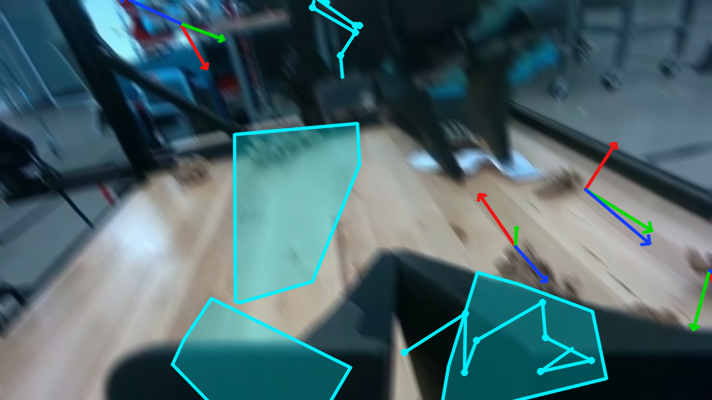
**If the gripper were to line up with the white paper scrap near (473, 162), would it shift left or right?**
right

